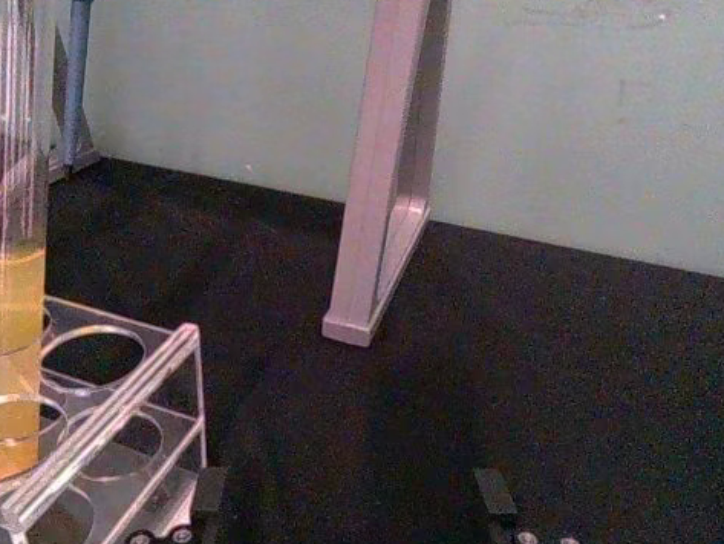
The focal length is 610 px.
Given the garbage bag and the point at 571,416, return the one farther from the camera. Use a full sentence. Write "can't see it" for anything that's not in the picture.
can't see it
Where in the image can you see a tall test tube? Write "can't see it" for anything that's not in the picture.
11,236
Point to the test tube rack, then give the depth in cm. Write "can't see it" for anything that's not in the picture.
126,386, 15.6 centimetres
